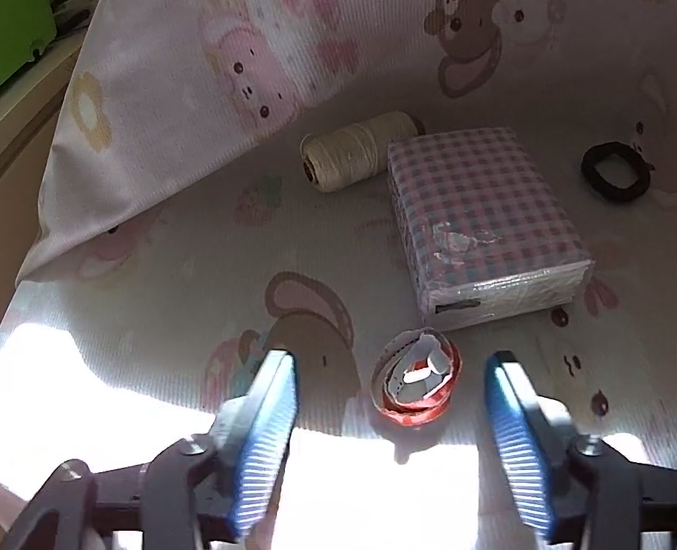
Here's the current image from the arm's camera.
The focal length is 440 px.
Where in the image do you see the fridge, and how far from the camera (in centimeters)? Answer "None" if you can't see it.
None
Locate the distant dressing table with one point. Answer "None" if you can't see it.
None
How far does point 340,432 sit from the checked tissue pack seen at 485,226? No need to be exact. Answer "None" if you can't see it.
8 centimeters
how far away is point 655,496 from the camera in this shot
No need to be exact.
6 centimeters
